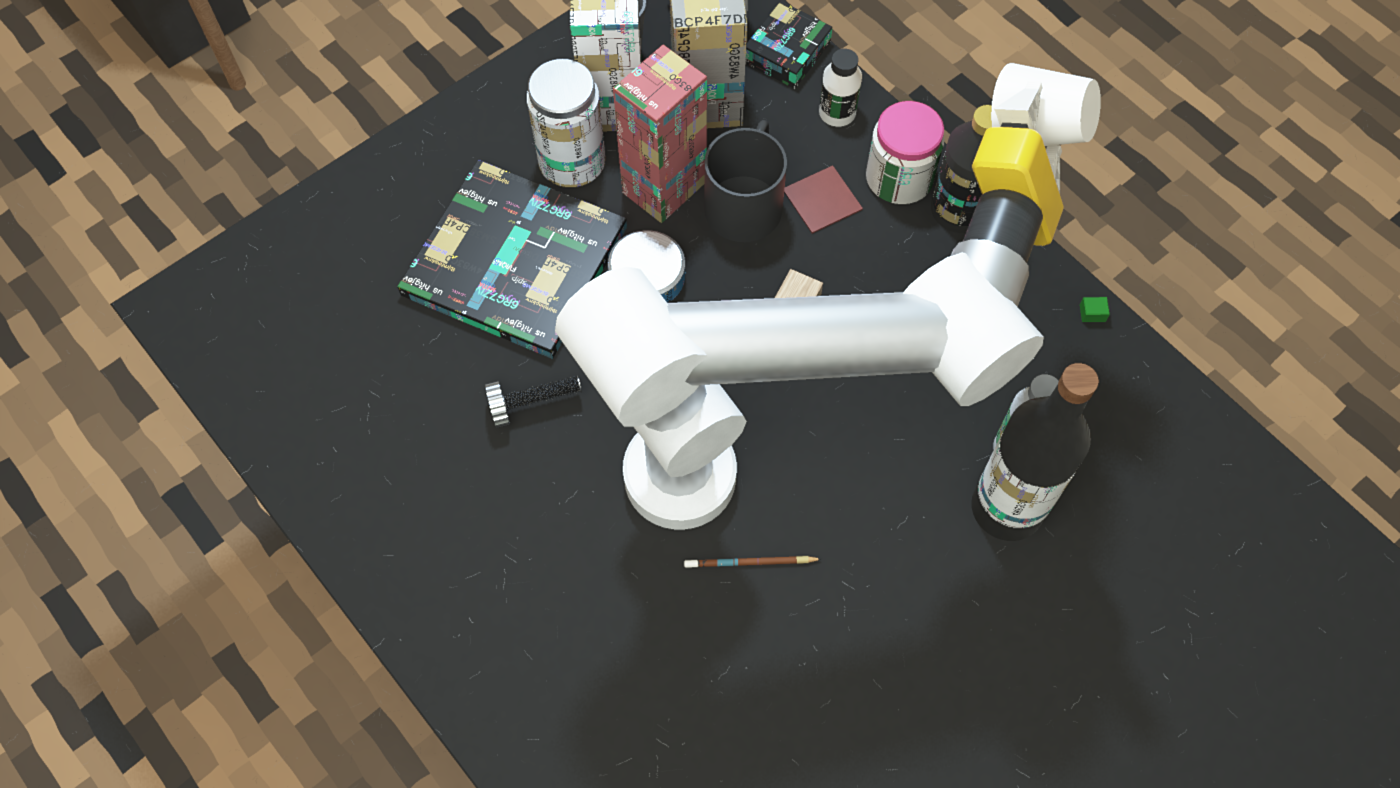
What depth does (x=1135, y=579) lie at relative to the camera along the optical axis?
1393 millimetres

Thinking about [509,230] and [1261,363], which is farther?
[1261,363]

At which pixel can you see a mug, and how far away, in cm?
(744,173), 159.2 cm

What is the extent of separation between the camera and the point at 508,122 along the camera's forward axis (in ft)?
5.368

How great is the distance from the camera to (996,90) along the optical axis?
4.079 ft

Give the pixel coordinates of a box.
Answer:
(661, 132)

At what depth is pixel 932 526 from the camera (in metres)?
1.417

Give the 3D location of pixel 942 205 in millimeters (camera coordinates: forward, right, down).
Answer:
(1543, 273, -212)

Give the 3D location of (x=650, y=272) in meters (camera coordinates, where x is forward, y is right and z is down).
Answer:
(1.507, -0.054, -0.133)

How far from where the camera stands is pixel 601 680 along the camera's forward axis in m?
1.349

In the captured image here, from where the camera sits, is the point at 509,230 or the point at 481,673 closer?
the point at 481,673

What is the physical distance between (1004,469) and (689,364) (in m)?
0.369

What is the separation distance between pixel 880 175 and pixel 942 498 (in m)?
0.378

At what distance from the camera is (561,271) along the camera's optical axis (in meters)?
1.523

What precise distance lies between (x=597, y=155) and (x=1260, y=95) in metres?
1.420

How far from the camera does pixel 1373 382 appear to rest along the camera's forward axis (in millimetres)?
2178

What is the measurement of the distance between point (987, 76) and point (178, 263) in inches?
57.96

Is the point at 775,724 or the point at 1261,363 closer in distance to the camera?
the point at 775,724

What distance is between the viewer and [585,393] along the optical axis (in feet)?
4.864
